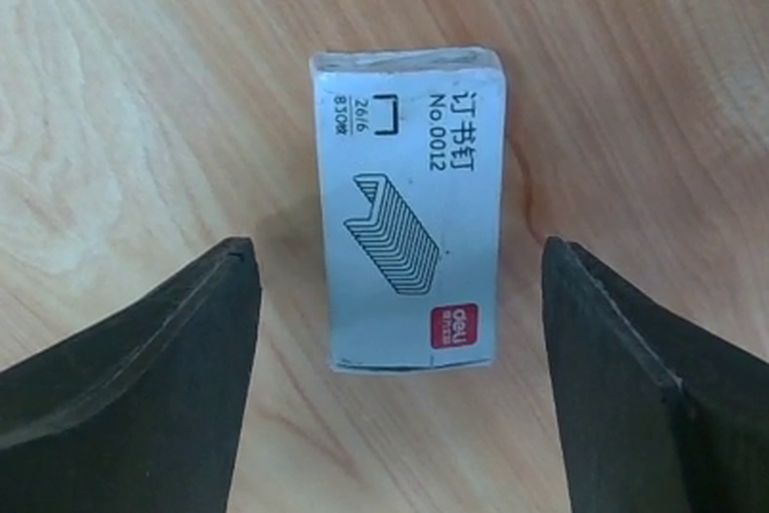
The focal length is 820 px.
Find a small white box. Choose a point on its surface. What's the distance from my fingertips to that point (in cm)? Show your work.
Where the fingertips would meet: at (367, 260), depth ≈ 14.9 cm
Small white box: at (411, 103), depth ≈ 12.6 cm
Ahead = object depth - fingertip depth = 12.6 - 14.9 = -2.3 cm
Right of the fingertips ≈ 0.8 cm
Down from the fingertips ≈ -2.7 cm
Total distance = √(ahead² + right² + down²) = √((-2.3)² + 0.8² + (-2.7)²) = 3.6 cm
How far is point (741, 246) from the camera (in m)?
0.160
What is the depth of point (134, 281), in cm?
15.9
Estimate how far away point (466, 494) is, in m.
0.182
